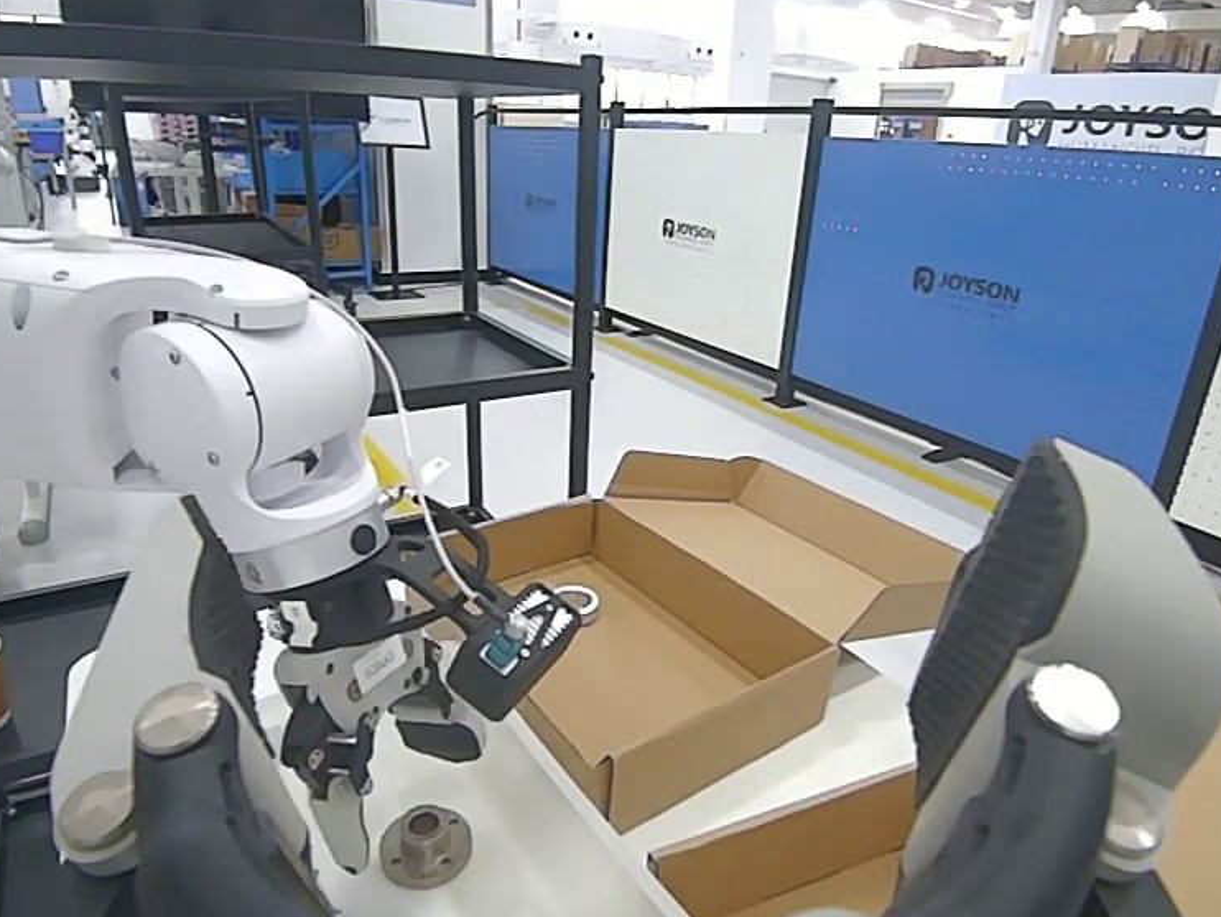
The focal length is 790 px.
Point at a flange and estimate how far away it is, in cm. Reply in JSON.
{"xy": [430, 847], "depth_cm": 43.7}
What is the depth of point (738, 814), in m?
0.504
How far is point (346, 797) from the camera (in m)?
0.414
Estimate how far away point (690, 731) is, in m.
0.496
